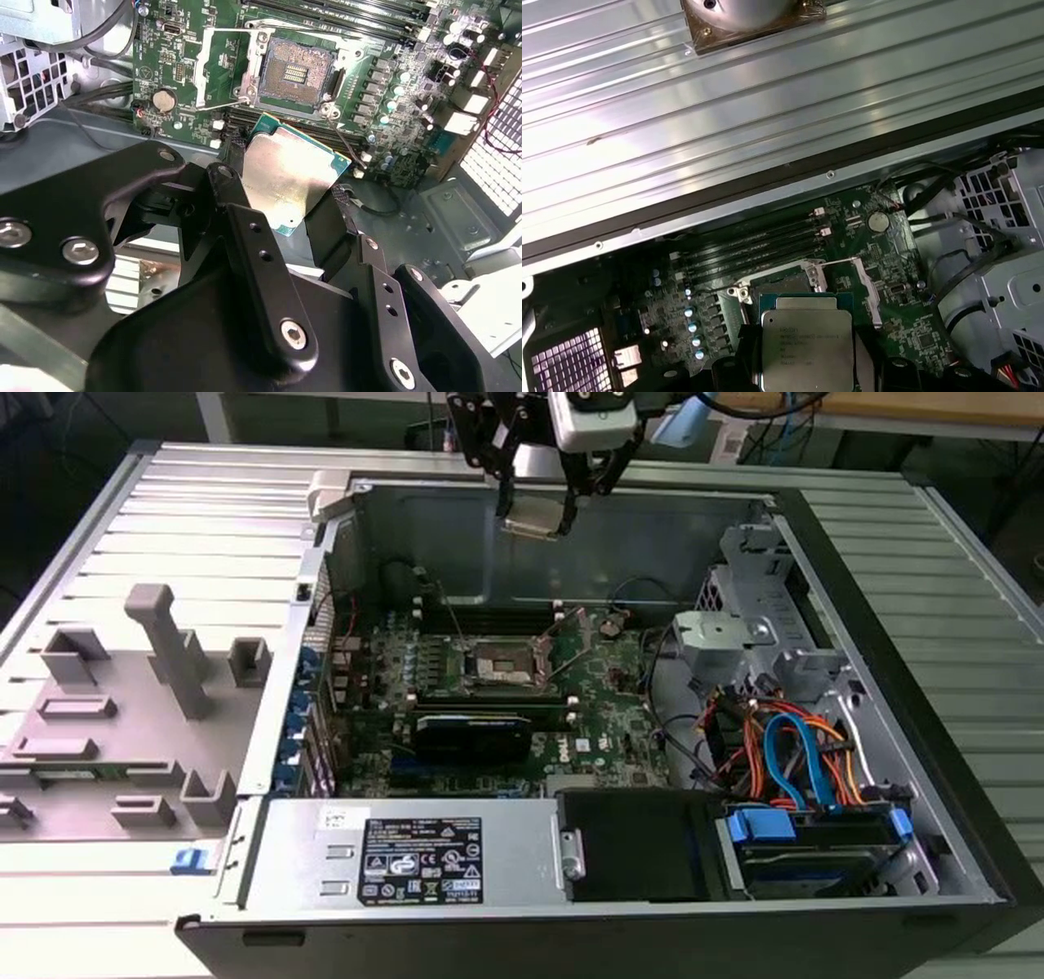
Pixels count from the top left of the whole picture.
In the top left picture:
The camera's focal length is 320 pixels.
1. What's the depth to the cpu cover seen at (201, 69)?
28.5cm.
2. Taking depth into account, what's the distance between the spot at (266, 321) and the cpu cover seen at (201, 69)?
Roughly 26.5cm.
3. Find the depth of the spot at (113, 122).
Its depth is about 33.0cm.
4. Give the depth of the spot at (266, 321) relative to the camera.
I'd say 6.4cm.
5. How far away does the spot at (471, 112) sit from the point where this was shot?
27.6cm from the camera.
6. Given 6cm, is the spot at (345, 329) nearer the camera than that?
No.
